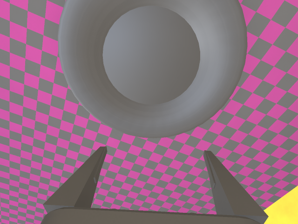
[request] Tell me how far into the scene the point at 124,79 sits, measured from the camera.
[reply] 20.2 cm
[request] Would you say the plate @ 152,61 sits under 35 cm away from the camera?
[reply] Yep
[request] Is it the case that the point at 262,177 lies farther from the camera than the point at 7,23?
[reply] Yep
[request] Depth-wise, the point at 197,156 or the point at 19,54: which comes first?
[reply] The point at 19,54
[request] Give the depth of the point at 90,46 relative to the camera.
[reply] 18.0 cm
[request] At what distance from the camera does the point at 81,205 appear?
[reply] 9.6 cm
